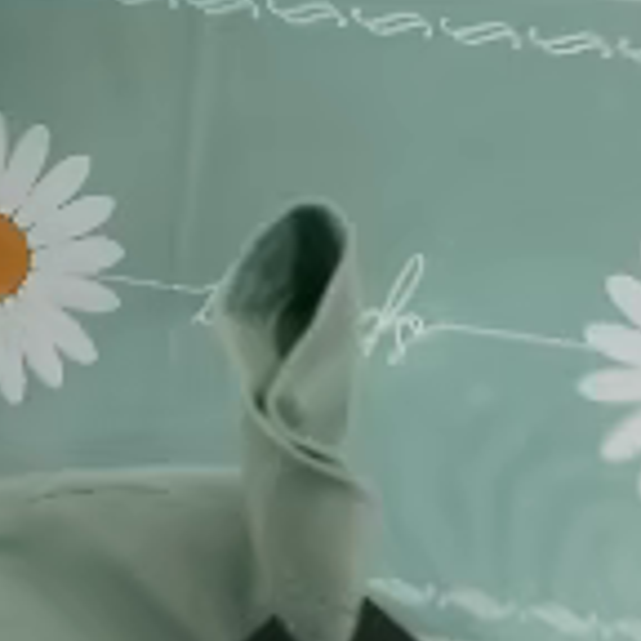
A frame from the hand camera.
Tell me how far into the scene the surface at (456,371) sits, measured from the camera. 415 mm
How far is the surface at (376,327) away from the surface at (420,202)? 53 mm
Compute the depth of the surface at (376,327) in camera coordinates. 418 mm
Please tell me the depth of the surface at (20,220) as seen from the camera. 435 mm
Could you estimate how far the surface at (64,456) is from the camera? 435 mm
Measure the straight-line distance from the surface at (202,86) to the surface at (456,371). 155 mm
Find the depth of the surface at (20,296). 435 mm
